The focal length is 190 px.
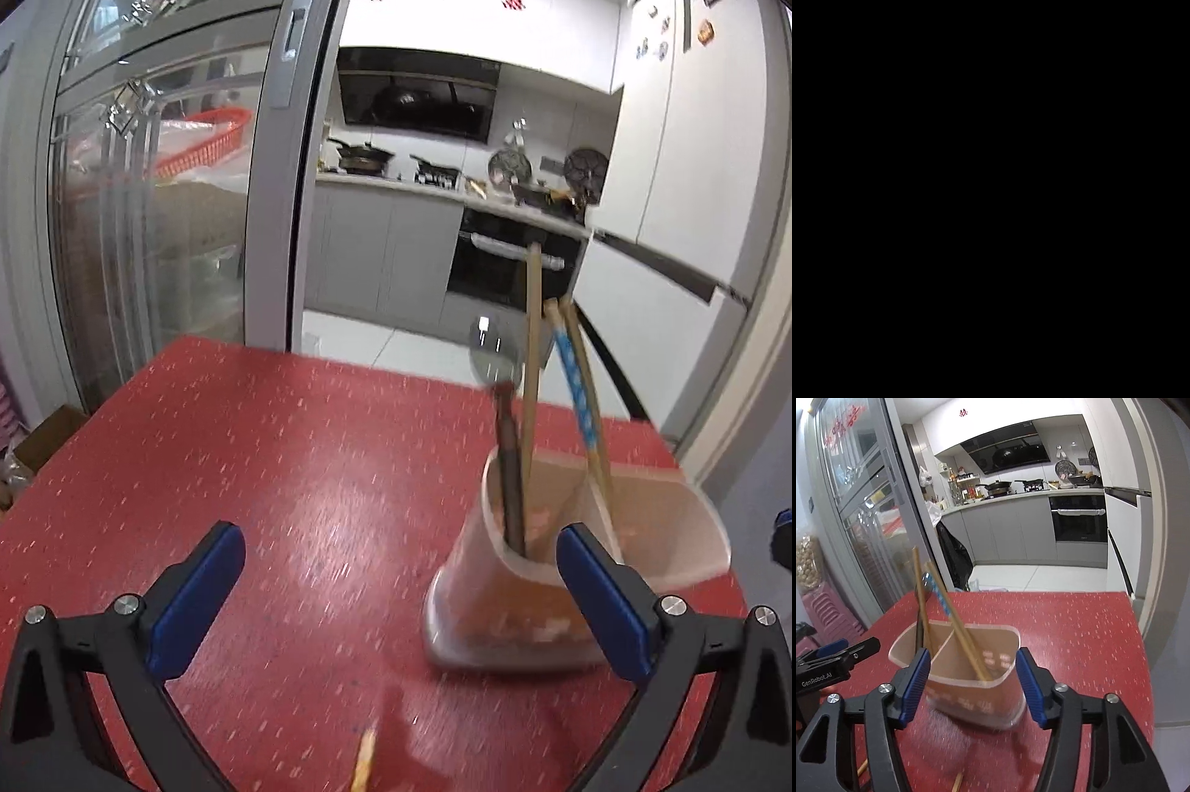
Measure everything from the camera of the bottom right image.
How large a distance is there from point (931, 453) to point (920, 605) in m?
2.543

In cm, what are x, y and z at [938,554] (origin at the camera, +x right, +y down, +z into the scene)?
(-18.4, -13.9, 61.4)

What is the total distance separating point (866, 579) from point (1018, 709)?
1132 millimetres

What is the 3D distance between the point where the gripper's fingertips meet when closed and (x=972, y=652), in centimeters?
9.2

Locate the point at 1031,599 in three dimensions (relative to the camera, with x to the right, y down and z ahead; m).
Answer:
(0.098, 0.012, 0.478)

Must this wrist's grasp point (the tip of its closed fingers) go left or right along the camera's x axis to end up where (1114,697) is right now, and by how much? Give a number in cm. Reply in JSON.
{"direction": "right", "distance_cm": 7.4}

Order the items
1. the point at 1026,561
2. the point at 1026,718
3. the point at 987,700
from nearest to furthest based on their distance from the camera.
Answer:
the point at 987,700 → the point at 1026,718 → the point at 1026,561

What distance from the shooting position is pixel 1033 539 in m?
1.858

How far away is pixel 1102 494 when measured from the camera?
1281 mm

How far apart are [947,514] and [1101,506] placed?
1.725 meters

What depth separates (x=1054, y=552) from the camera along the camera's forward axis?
1.829 m

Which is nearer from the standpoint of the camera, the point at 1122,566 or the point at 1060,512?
the point at 1122,566

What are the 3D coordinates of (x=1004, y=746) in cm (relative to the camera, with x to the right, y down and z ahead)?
(2.2, 19.8, 18.6)

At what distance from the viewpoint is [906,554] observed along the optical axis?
0.779 metres

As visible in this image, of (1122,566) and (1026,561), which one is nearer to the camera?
(1122,566)

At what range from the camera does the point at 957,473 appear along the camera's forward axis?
217.5 centimetres

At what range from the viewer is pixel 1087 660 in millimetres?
278

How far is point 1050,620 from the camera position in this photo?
1.282 ft

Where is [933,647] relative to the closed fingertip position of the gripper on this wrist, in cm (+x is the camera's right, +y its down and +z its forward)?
(-6.6, 2.7, 10.7)

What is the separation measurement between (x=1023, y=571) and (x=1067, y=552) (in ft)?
1.676

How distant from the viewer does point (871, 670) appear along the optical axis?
0.353 metres

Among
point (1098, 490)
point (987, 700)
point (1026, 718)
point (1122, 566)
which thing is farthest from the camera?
point (1098, 490)

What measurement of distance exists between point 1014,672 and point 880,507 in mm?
783

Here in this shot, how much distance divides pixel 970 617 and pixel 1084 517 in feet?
5.172

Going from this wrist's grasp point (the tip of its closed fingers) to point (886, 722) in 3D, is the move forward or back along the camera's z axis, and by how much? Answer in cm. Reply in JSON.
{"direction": "back", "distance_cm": 7.6}

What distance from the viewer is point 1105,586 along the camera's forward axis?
1397 mm

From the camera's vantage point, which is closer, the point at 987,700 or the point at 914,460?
the point at 987,700
